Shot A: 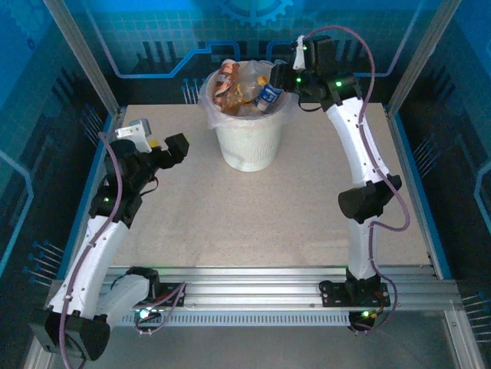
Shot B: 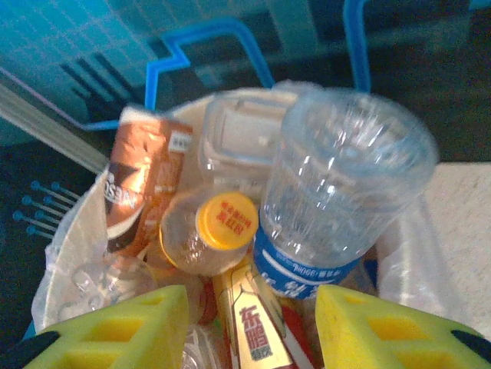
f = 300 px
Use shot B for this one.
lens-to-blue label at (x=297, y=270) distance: 163 millimeters
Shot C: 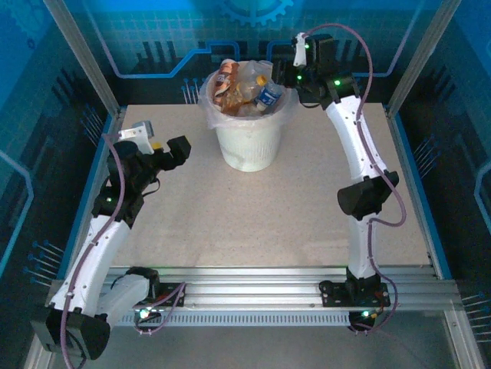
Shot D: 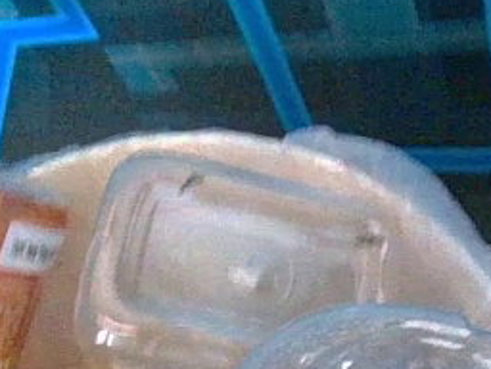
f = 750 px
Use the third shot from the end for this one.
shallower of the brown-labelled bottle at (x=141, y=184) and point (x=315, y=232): Point (x=315, y=232)
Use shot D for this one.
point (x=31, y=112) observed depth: 494 millimeters
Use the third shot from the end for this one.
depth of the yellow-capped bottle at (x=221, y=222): 152 millimeters
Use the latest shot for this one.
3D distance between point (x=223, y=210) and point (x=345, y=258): 33 millimeters
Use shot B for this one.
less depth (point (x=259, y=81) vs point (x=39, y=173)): Point (x=259, y=81)
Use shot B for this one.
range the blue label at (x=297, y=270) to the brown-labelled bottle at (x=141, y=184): 132 millimeters
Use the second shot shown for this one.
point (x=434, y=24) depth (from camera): 275 millimeters
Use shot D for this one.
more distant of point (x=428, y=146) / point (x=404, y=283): Point (x=428, y=146)
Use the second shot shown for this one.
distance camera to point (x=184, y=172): 254 millimeters
